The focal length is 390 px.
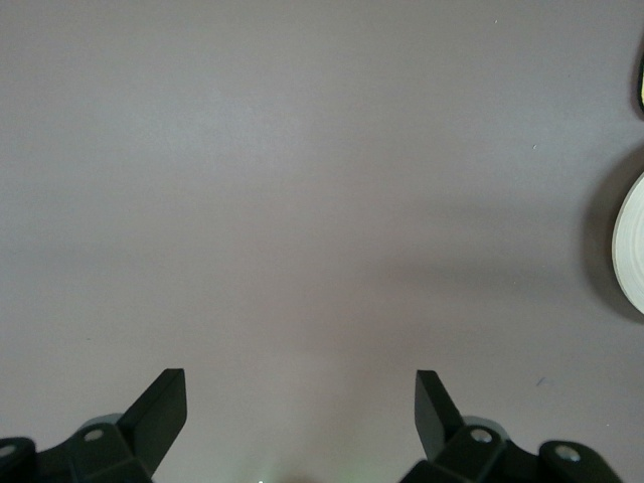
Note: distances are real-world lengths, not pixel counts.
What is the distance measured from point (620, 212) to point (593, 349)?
229 mm

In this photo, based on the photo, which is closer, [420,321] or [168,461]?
[420,321]

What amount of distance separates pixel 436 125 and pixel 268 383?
0.50 m

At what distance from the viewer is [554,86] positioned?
1.788 ft

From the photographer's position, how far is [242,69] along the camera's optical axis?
0.56 m

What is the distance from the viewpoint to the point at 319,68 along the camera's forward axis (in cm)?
55.8

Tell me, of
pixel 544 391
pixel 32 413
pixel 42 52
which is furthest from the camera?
pixel 32 413

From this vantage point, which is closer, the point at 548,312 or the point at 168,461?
the point at 548,312

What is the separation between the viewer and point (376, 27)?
543 millimetres

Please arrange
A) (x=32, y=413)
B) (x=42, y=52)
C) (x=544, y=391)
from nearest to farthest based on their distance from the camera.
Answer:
(x=42, y=52), (x=544, y=391), (x=32, y=413)

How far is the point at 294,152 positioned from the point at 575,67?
1.350 feet

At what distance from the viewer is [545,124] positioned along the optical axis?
55.6cm

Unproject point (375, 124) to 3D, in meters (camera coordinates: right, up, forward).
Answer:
(0.074, 0.177, 0.568)

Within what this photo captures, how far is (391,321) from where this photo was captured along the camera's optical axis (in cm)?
62.9

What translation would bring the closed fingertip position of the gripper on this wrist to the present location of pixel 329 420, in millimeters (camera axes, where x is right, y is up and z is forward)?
(18, -240, 510)

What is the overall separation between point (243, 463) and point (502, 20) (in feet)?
2.71

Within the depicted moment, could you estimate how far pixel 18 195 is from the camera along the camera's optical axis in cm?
62.5

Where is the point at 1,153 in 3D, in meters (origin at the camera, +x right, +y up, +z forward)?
(-0.512, 0.146, 0.612)

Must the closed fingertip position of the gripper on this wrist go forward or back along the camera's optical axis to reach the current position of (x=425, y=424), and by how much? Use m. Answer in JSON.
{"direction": "back", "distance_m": 0.026}

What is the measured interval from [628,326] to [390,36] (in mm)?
575

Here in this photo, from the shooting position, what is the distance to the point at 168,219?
61.8 centimetres

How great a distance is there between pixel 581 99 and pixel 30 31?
2.637 ft

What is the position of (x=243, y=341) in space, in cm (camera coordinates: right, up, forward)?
(-13.8, -16.0, 65.3)

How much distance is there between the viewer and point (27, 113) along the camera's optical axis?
597 mm

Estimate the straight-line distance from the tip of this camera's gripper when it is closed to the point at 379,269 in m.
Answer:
0.46

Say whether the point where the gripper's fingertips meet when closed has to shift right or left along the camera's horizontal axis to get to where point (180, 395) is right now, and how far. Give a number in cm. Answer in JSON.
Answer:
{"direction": "left", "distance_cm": 4.5}
